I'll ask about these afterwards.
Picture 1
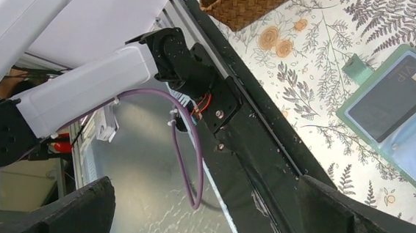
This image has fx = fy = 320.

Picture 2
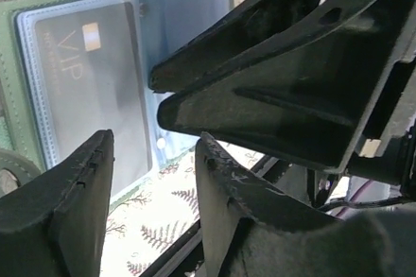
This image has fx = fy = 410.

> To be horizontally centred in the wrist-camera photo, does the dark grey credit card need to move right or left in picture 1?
Left.
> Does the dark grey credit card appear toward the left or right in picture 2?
Left.
